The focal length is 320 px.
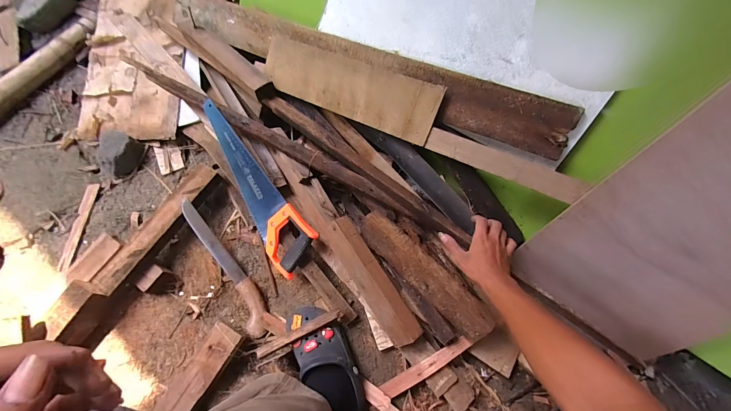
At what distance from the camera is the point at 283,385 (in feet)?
1.69

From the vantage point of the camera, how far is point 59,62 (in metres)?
1.01

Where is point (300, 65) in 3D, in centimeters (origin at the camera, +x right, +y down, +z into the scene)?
(-15.0, -32.2, 73.3)

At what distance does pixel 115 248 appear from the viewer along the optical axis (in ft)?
2.36

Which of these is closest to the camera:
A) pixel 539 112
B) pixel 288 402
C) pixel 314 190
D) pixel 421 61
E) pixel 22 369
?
pixel 22 369

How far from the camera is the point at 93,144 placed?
92.5 centimetres

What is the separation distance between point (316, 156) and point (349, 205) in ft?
0.51

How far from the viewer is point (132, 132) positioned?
90.8 cm

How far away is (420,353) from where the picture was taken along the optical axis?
664 mm

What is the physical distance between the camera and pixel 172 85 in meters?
0.75

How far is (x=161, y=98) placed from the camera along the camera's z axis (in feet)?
2.97

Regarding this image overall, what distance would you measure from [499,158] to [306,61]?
1.544 ft

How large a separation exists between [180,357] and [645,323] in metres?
0.95

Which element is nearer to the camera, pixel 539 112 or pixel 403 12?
pixel 539 112

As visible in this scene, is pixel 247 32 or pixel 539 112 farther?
pixel 247 32

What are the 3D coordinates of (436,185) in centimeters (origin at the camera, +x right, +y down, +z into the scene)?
(15.5, -4.4, 69.2)

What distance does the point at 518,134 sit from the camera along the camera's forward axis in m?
0.61

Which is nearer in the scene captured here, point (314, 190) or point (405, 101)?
point (405, 101)

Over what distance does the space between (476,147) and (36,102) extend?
4.275ft

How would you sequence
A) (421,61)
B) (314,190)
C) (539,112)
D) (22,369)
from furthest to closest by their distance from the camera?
(314,190), (421,61), (539,112), (22,369)

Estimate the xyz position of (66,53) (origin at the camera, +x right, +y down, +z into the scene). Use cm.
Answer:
(-94.9, -48.2, 101.4)

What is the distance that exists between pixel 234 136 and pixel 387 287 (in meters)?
0.48

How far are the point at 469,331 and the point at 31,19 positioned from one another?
5.320 ft
